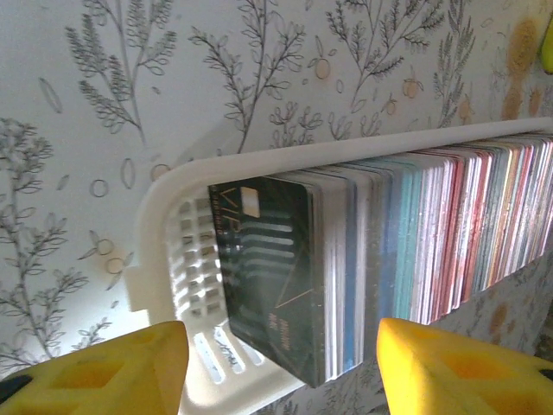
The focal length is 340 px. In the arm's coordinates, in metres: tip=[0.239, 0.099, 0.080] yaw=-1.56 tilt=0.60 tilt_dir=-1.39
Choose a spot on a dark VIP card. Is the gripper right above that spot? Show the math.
Dark VIP card: pixel (262, 213)
Spot straight below the gripper: (193, 247)
Gap right in the picture ≈ 0.014 m
Gap up in the picture ≈ 0.022 m
Picture right, in the arm's axes = (cos(yaw), sin(yaw)) = (cos(-1.56), sin(-1.56)) = (0.011, -1.000)
Picture up, in the arm's axes = (-sin(yaw), cos(yaw)) = (1.000, 0.011)
Move = gap right × picture right + gap up × picture up = 0.014 × (0.011, -1.000) + 0.022 × (1.000, 0.011) = (0.022, -0.014) m
Target = tip + move = (0.239, 0.099) + (0.022, -0.014) = (0.261, 0.085) m
Length of the move = √(0.022² + (-0.014)²) = 0.026 m
Lined up (within 0.02 m)? 0.026 ≥ 0.02, so no
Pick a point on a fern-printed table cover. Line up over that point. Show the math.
Fern-printed table cover: pixel (122, 91)
Spot straight below the gripper: (193, 247)
Gap right in the picture ≈ -0.018 m
Gap up in the picture ≈ 0.064 m
Picture right, in the arm's axes = (cos(yaw), sin(yaw)) = (cos(-1.56), sin(-1.56)) = (0.011, -1.000)
Picture up, in the arm's axes = (-sin(yaw), cos(yaw)) = (1.000, 0.011)
Move = gap right × picture right + gap up × picture up = -0.018 × (0.011, -1.000) + 0.064 × (1.000, 0.011) = (0.064, 0.019) m
Target = tip + move = (0.239, 0.099) + (0.064, 0.019) = (0.303, 0.118) m
Length of the move = √(0.064² + 0.019²) = 0.067 m
Lined up before moving (within 0.02 m)? 0.067 ≥ 0.02, so no
